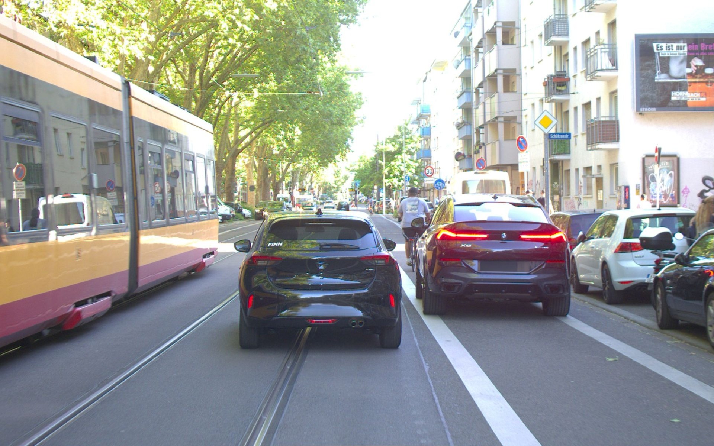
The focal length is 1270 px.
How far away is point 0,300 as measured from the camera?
35.4ft

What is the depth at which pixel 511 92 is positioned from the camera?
7488cm

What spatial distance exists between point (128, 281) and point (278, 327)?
14.3ft

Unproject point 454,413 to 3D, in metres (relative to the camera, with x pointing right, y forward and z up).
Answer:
(0.75, 9.48, -1.44)

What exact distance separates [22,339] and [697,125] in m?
37.0

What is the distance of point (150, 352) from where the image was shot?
1327cm

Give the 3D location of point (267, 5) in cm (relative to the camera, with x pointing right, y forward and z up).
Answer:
(-360, 5268, 877)

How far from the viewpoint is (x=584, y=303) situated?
20.4 m

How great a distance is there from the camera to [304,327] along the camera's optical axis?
1263 cm

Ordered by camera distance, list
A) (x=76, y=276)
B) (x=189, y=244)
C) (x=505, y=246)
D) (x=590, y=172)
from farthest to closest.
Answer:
(x=590, y=172) → (x=189, y=244) → (x=505, y=246) → (x=76, y=276)

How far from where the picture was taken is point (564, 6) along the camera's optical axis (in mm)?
62279

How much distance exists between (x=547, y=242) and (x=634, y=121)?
31.8 m

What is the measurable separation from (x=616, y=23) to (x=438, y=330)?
3710 cm

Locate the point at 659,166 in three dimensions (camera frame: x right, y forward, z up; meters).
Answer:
(10.98, 45.84, 1.86)

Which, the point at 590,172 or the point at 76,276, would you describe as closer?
the point at 76,276

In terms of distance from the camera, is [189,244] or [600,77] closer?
[189,244]

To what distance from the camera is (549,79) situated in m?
67.1

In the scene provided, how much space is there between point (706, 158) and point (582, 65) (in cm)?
1345

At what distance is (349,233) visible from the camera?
42.8ft

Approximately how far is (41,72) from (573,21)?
48.5m

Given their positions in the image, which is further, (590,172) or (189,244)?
(590,172)

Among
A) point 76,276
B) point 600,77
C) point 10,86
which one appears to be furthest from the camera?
point 600,77

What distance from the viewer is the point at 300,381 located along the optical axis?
35.7ft
